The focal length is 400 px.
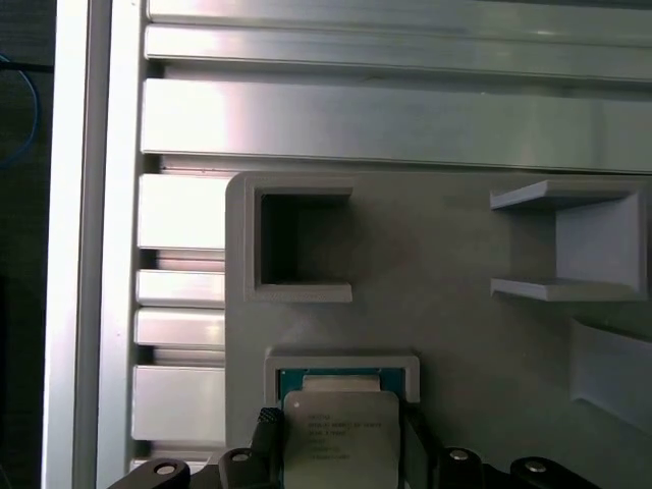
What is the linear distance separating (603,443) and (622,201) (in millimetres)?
105

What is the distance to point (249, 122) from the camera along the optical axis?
0.167m

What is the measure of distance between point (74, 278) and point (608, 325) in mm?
222

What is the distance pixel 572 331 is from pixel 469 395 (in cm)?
5.0

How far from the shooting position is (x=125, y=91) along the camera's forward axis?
0.166 m

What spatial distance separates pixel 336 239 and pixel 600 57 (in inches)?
5.45

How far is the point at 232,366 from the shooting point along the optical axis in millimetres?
161

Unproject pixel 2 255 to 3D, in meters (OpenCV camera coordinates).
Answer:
(-0.817, 0.015, 1.004)

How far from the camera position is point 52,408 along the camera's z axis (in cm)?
16.5

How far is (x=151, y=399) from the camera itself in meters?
0.167

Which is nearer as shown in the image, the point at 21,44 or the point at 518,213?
the point at 518,213

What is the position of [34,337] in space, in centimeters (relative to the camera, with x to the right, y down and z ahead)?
(-73.8, 22.3, 100.5)

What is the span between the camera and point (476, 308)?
0.164m

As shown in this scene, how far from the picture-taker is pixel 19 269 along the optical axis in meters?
1.005

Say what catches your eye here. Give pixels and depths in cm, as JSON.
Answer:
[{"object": "cpu", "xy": [342, 427], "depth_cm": 13.7}]

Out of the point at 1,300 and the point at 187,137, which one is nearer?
the point at 187,137

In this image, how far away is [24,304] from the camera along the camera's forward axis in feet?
3.295
